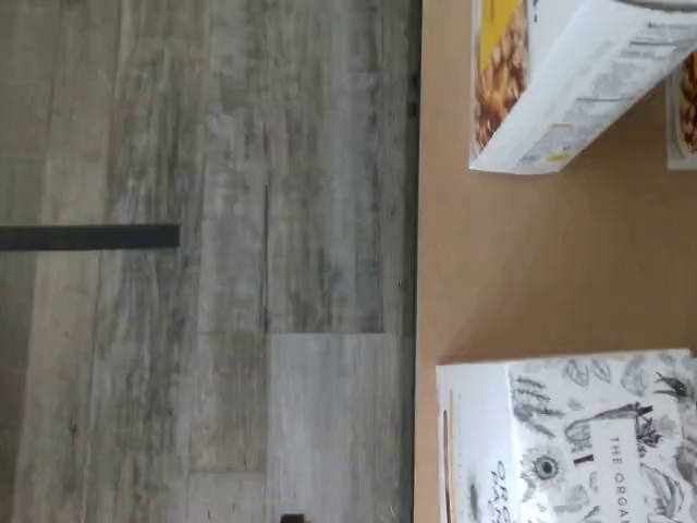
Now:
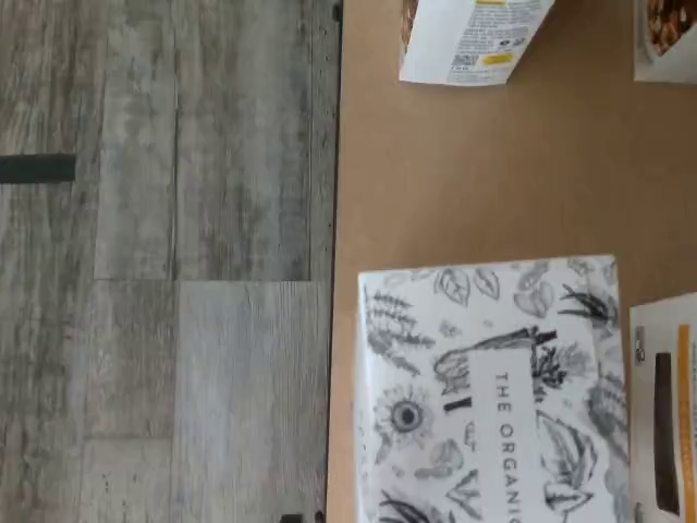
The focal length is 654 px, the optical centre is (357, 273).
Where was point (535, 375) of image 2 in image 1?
[638, 437]
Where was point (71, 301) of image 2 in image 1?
[177, 351]
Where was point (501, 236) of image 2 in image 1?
[557, 301]
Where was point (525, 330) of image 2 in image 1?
[630, 405]
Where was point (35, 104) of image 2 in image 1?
[143, 180]
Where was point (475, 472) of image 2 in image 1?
[597, 507]
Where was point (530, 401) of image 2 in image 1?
[636, 456]
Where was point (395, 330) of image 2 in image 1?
[535, 405]
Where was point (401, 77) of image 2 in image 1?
[471, 166]
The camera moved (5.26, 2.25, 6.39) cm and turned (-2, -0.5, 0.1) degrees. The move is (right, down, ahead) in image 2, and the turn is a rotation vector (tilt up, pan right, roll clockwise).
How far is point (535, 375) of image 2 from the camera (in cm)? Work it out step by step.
Match in image 1: (638, 437)
Lens distortion: small
With the camera's turn undone = (638, 437) rotated by (2, 0.5, -0.1) degrees = (643, 413)
Parallax in x = 643 − 535 = 108 px
Pixels from centre = 643 − 357 = 286 px
Depth = (focal length × move right − pixels from centre × move ahead) ÷ parallax = (654 × 5.26 − 286 × 6.39) ÷ 108 = (3440.04 − 1827.54) ÷ 108 = 1612.5 ÷ 108 = 14.9 cm
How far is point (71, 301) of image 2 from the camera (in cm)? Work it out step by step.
Match in image 1: (177, 351)
Lens distortion: small
With the camera's turn undone = (177, 351) rotated by (2, 0.5, -0.1) degrees = (184, 328)
Parallax in x = 184 − 71 = 113 px
Pixels from centre = 184 − 357 = -173 px
Depth = (focal length × move right − pixels from centre × move ahead) ÷ parallax = (654 × 5.26 − (-173) × 6.39) ÷ 113 = (3440.04 − (-1105.47)) ÷ 113 = 4545.51 ÷ 113 = 40.2 cm
